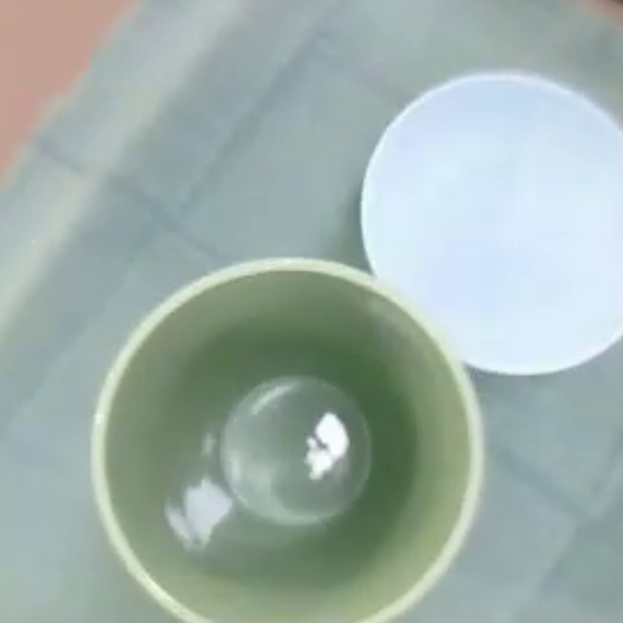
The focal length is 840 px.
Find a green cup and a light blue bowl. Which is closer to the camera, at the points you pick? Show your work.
Green cup: pixel (288, 436), depth ≈ 33.2 cm
Light blue bowl: pixel (510, 198), depth ≈ 29.1 cm
Depths: 29.1 < 33.2
Answer: light blue bowl
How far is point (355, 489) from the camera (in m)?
0.329
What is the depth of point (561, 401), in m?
0.339
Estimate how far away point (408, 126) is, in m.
0.292
